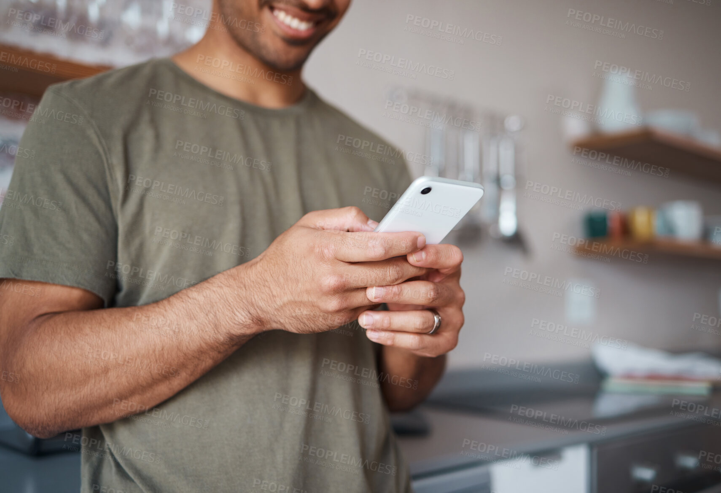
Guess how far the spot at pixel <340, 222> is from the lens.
Depth: 63.0 centimetres.

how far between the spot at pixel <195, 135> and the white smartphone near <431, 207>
It comes to 30.2 centimetres.

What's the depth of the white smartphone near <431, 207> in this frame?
I'd say 59.4 centimetres.

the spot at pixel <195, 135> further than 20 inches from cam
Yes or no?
yes

